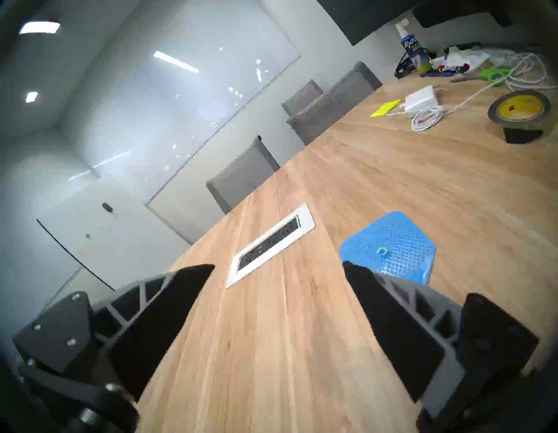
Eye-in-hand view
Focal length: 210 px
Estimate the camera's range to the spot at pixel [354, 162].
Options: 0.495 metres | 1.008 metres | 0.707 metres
0.495 metres

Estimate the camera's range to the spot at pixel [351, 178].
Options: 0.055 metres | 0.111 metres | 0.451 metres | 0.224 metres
0.451 metres

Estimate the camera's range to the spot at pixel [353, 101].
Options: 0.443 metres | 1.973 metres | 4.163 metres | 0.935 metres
0.935 metres

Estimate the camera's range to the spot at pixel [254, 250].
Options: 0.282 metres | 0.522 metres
0.522 metres

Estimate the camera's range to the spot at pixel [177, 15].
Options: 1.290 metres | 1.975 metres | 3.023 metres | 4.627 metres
1.975 metres

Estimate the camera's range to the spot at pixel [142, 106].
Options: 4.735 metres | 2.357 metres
2.357 metres

